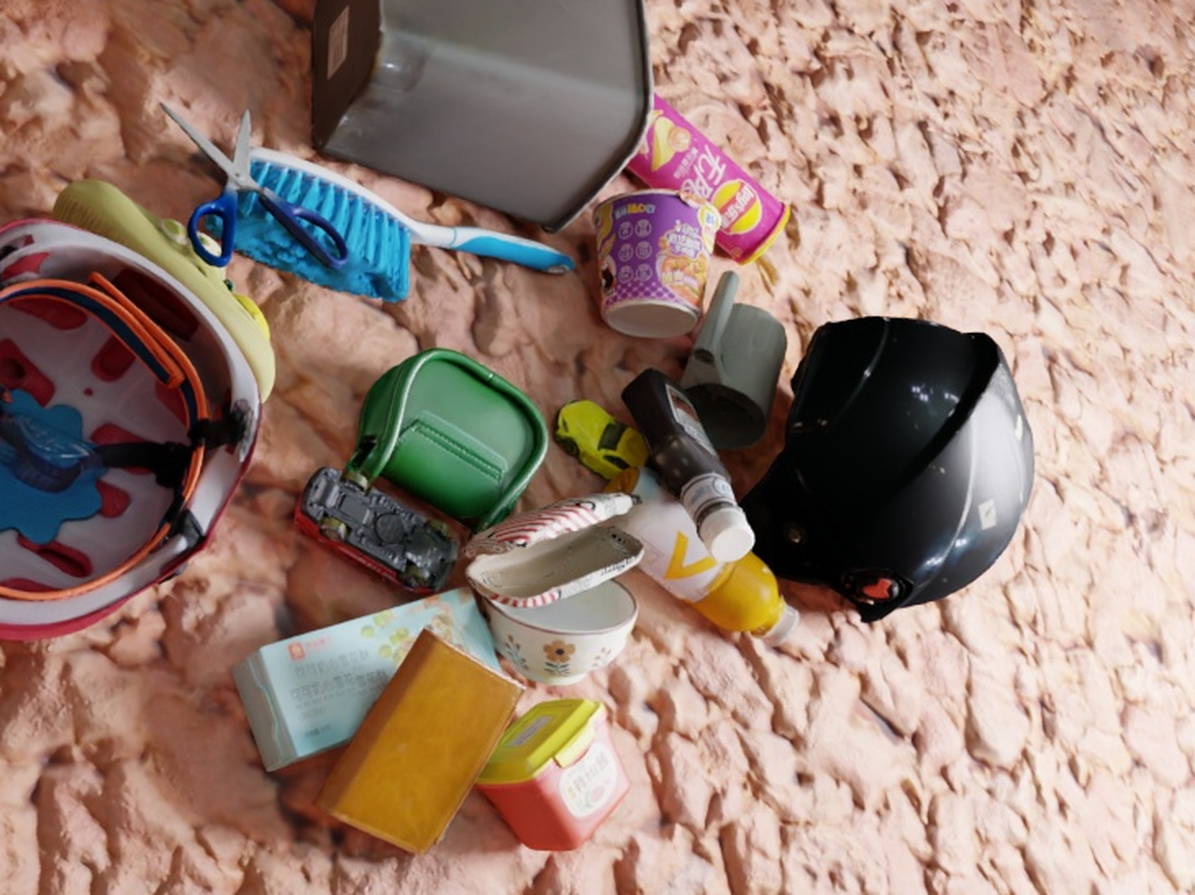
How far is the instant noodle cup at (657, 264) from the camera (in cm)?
127.9
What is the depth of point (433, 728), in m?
0.967
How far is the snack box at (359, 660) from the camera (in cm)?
100.9
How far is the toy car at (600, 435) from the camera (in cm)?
122.3
